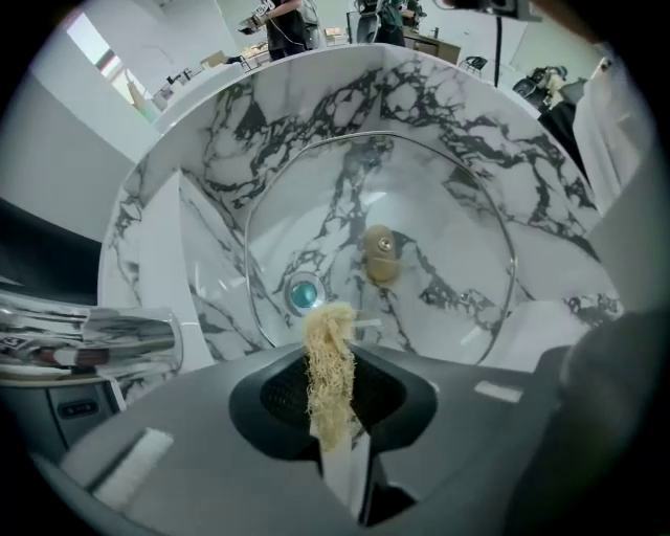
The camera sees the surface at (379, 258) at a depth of 18.4 centimetres.
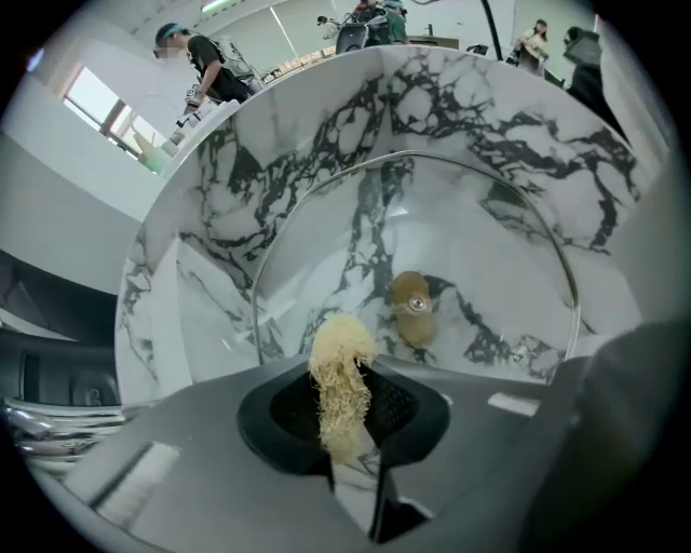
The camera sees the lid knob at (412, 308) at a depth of 13.3 centimetres.
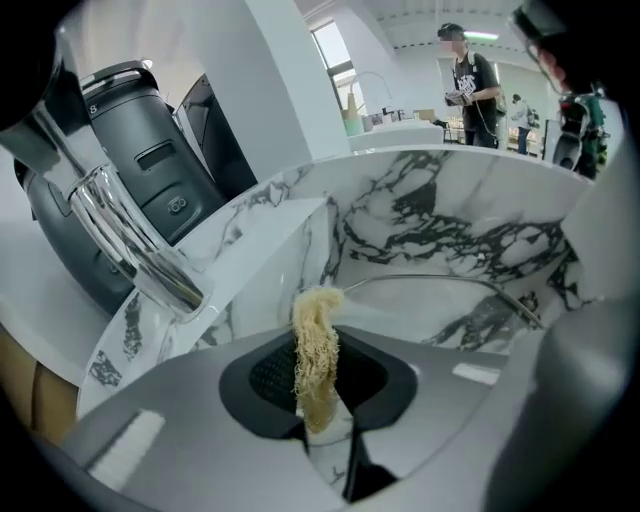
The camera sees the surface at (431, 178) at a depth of 11.7 centimetres.
